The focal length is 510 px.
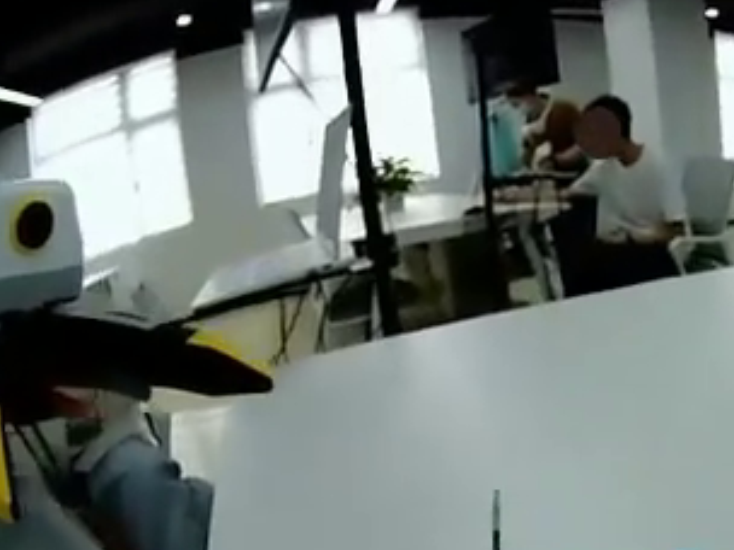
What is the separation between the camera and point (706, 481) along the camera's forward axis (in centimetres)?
29.6

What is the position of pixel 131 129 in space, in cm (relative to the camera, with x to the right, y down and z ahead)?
(-214.9, -133.6, 410.9)

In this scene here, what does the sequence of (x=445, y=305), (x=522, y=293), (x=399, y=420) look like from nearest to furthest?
(x=399, y=420)
(x=522, y=293)
(x=445, y=305)

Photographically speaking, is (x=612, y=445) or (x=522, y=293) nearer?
(x=612, y=445)

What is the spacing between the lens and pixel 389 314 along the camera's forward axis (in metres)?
0.972

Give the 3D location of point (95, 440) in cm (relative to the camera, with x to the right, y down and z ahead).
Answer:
(-55.4, 28.9, 87.1)

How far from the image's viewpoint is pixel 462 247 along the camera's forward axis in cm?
274.8

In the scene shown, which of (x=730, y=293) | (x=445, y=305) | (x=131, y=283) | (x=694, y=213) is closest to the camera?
(x=730, y=293)

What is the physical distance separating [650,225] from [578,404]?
69.95 inches

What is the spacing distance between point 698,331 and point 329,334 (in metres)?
2.098

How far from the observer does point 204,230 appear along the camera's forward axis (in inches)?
171.30

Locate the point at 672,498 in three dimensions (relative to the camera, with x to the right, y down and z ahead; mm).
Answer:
(214, 158, 291)

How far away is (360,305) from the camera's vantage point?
98.61 inches

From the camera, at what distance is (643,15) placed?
9.801ft

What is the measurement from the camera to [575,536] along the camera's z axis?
28.6 centimetres

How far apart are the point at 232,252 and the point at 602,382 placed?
13.734 ft

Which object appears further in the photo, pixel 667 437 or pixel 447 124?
pixel 447 124

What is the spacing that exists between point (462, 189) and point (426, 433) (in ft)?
13.881

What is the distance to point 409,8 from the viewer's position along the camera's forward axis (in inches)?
165.36

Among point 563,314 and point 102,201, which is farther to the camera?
point 102,201

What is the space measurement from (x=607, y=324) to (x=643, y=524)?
41.4 cm

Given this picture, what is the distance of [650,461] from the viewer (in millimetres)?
339

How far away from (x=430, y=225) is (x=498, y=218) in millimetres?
289
